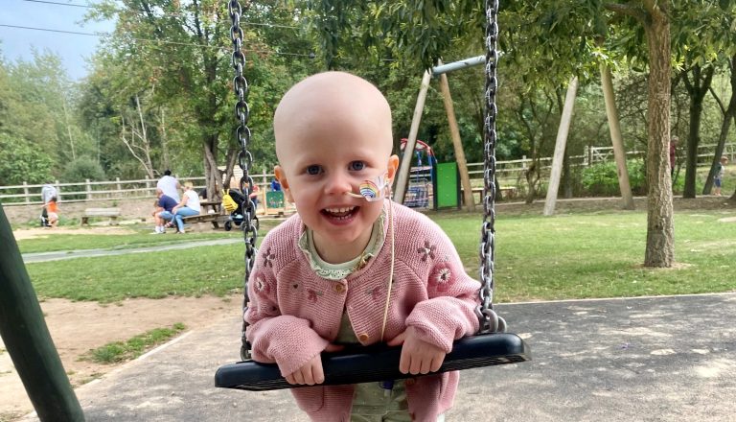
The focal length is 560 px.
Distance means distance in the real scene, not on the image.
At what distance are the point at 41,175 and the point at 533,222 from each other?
3342 cm

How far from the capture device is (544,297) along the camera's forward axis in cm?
541

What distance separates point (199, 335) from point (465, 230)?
25.3 feet

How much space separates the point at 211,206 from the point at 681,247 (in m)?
14.6

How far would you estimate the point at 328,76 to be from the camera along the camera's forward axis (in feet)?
4.11

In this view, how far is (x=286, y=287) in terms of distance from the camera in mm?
1366

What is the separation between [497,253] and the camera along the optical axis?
8219mm

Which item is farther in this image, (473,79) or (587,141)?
(587,141)

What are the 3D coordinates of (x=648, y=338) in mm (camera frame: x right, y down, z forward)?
(1940, 879, 3896)

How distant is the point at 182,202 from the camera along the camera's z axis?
14422 millimetres

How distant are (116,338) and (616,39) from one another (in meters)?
8.02

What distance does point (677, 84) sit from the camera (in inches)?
691

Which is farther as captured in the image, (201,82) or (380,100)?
(201,82)

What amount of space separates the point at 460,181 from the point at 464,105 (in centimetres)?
271

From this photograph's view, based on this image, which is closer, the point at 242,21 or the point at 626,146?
the point at 242,21

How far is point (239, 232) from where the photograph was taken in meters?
14.1

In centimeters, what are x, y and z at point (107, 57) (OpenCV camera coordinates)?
(-794, -469, 1717)

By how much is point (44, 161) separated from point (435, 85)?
29216mm

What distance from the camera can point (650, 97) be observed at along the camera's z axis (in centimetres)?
625

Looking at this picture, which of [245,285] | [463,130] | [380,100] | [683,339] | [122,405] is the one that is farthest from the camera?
[463,130]

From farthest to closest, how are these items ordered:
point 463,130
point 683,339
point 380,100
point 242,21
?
point 463,130, point 242,21, point 683,339, point 380,100

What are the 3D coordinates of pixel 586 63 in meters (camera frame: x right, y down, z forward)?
(2.90, -1.96, 7.49)

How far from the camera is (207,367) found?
3826 mm
